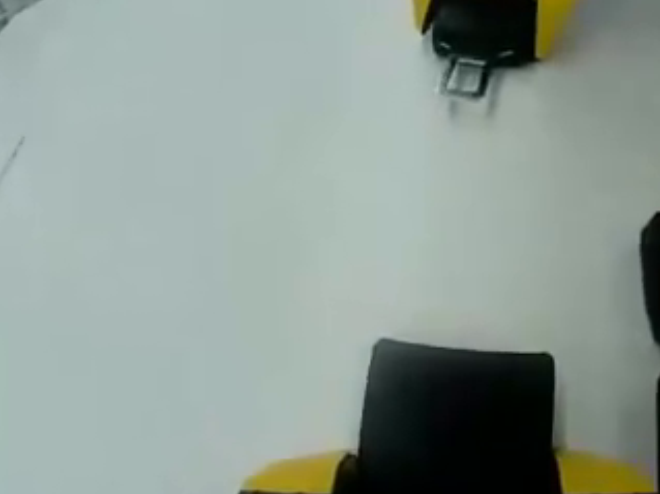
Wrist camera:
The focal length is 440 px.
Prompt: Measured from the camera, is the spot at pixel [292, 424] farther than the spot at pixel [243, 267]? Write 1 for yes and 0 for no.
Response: 0

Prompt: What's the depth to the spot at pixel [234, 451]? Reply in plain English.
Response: The spot at pixel [234, 451] sits about 14.3 cm away.

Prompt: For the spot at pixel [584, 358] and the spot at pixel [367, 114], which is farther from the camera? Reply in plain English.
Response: It's the spot at pixel [367, 114].

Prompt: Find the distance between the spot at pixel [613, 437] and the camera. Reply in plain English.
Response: Estimated at 11.0 cm.

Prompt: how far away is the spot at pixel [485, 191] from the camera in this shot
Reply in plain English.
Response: Maybe 16.6 cm.

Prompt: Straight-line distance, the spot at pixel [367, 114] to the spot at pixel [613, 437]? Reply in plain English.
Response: Somewhere around 17.1 cm.

